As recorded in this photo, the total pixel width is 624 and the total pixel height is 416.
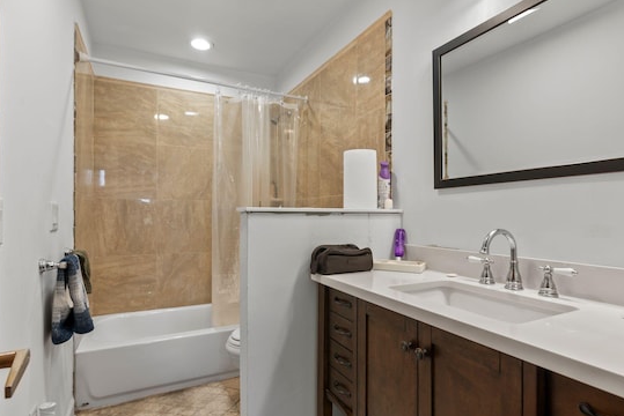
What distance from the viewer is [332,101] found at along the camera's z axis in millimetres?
2507

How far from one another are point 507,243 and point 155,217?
267cm

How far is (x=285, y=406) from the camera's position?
151cm

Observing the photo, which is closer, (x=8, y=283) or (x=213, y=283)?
(x=8, y=283)

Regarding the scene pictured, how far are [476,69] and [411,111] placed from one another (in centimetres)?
38

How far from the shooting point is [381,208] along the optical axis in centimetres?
181

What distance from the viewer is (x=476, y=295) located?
4.11 ft

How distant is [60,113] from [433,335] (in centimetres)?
198

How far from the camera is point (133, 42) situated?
2.79m

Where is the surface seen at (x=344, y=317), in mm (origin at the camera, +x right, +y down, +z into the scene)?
(133, 451, 1369)

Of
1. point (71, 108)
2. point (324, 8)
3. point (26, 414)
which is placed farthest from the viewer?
point (324, 8)

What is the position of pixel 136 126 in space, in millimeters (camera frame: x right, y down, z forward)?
(-1490, -686, 2868)

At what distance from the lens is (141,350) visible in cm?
213

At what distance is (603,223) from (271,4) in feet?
7.26

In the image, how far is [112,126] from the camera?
9.15 ft

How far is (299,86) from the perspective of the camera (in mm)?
2983

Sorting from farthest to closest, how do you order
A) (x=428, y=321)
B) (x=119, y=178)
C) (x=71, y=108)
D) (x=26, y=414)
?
(x=119, y=178), (x=71, y=108), (x=26, y=414), (x=428, y=321)

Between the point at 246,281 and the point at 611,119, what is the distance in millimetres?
1422

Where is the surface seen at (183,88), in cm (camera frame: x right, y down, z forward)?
(-116, -108, 307)

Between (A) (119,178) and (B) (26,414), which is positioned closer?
(B) (26,414)

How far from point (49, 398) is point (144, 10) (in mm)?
2375

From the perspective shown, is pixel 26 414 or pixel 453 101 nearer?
pixel 26 414

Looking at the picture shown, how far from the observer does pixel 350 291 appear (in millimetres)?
1283
